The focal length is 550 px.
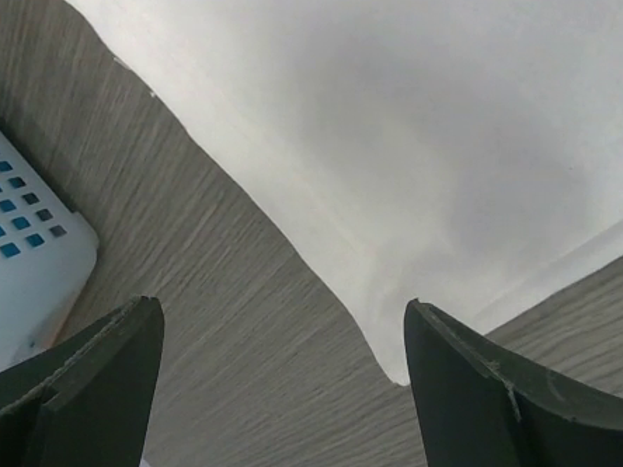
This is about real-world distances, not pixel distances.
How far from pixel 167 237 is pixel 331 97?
0.114 meters

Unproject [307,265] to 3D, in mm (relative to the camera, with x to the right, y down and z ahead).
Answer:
(-1, 13, 214)

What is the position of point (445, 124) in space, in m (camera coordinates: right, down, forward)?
(0.039, -0.032, 0.162)

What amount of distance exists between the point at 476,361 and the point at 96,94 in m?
0.204

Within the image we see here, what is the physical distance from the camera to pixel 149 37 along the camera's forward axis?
0.206 m

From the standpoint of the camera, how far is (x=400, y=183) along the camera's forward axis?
0.584ft

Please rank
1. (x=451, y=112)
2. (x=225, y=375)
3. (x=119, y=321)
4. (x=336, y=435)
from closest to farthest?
(x=119, y=321)
(x=451, y=112)
(x=336, y=435)
(x=225, y=375)

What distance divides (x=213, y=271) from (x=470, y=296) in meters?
0.116

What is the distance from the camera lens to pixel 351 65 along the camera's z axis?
0.556ft

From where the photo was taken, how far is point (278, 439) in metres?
0.277

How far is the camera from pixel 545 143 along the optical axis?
0.150m

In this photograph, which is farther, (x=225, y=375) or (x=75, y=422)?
(x=225, y=375)

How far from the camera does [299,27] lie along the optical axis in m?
0.173

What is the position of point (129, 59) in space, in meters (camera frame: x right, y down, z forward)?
(-0.072, -0.069, 0.216)

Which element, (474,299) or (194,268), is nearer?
(474,299)

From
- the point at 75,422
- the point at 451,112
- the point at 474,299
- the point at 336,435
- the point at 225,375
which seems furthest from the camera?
the point at 225,375

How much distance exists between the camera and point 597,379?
0.562 feet

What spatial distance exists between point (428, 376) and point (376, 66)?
0.092m

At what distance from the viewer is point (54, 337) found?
336mm

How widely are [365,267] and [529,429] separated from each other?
5.00 inches

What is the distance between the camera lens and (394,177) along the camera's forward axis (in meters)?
0.178

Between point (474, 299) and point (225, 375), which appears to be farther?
point (225, 375)

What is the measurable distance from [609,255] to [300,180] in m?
0.100
